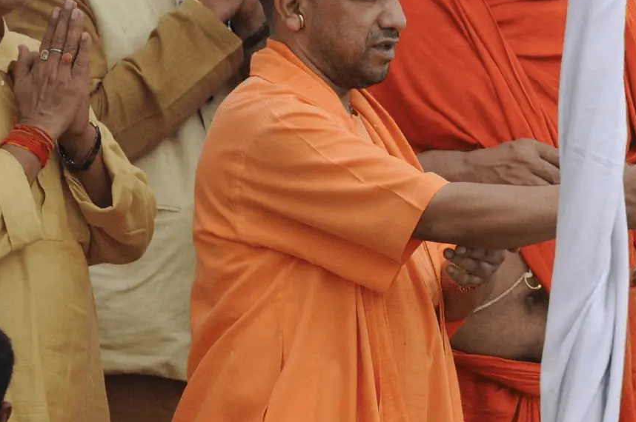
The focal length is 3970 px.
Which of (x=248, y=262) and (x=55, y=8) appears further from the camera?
(x=55, y=8)

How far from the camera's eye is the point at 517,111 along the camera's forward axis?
31.7 feet

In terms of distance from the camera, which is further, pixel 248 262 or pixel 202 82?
pixel 202 82

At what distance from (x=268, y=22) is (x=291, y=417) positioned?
3.88 ft

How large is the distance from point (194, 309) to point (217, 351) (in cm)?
23

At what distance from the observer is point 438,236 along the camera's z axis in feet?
25.6

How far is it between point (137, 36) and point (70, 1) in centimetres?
106

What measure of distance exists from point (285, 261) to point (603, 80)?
3.11 ft

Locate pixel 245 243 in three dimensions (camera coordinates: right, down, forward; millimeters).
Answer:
(-148, 68, 8159)

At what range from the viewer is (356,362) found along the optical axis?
8045 millimetres

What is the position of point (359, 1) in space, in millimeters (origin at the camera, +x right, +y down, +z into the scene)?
(86, -438, 8302)

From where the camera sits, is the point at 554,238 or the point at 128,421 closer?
the point at 554,238

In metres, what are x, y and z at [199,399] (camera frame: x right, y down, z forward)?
(-0.24, 0.39, 8.15)

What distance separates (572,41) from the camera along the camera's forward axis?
7.53 metres

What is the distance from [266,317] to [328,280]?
160 mm

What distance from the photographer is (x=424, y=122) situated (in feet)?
31.9

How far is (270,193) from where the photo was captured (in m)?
8.04

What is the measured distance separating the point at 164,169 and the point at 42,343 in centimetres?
138

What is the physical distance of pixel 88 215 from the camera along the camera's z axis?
8.87 metres

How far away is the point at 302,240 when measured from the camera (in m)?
8.05

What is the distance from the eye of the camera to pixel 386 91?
9.87 meters
